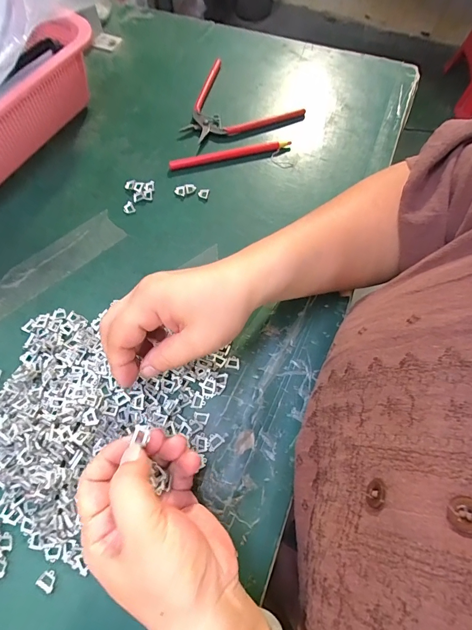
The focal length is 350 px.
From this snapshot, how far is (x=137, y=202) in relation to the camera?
37.3cm

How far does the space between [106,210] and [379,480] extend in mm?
349

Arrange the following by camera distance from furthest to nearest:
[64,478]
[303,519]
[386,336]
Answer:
[64,478], [303,519], [386,336]

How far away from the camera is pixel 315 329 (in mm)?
315

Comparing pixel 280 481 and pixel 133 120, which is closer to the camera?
pixel 280 481

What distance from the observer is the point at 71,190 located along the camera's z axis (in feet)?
1.253

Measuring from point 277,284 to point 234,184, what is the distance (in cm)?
18.9

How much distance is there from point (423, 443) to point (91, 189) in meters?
0.387

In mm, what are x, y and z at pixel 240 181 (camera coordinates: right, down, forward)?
(6, -148, 383)

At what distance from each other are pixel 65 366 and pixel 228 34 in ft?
1.573

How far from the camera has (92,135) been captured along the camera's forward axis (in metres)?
0.410

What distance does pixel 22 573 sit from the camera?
24.9 centimetres

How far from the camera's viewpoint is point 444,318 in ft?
0.592

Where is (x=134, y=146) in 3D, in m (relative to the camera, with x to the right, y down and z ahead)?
(-0.120, -0.199, 0.409)

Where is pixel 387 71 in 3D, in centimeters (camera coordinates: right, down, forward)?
(19.5, -31.3, 44.4)

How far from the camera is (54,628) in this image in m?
0.236

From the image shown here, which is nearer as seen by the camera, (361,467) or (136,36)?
(361,467)

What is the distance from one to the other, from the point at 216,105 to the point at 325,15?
1.632 metres

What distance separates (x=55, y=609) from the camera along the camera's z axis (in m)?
0.240

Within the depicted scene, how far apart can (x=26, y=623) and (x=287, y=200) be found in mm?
418

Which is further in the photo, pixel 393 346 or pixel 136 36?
pixel 136 36

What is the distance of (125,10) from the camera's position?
1.646 ft

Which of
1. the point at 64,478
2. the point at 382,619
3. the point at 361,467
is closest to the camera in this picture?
the point at 382,619
